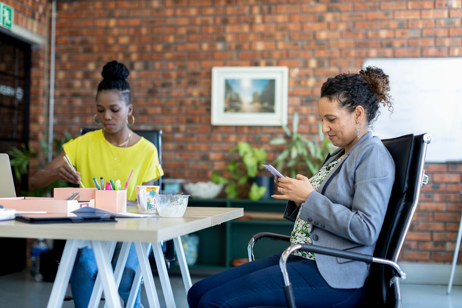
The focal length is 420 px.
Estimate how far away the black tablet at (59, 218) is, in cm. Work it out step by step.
Opposite edges: (15, 219), (115, 217)
True size ≈ 28.1 cm
Size in the image = √((115 - 15)² + (219 - 217)²) = 100 px
Distance from the camera = focal length · true size / size in the image = 420 · 28.1 / 100 = 118.0 cm
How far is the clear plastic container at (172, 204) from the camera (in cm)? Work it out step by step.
Opposite edges: (155, 205), (187, 205)
True size ≈ 10.5 cm
Size in the image = 187 - 155 = 32 px
Distance from the camera = focal length · true size / size in the image = 420 · 10.5 / 32 = 137.8 cm
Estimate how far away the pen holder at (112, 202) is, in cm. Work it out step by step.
Opposite edges: (94, 201), (126, 201)
True size ≈ 11.4 cm
Size in the image = 126 - 94 = 32 px
Distance from the camera = focal length · true size / size in the image = 420 · 11.4 / 32 = 149.6 cm
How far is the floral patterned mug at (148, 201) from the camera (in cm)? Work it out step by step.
Opposite edges: (147, 185), (147, 213)
True size ≈ 10.4 cm
Size in the image = 213 - 185 = 28 px
Distance from the camera = focal length · true size / size in the image = 420 · 10.4 / 28 = 156.0 cm
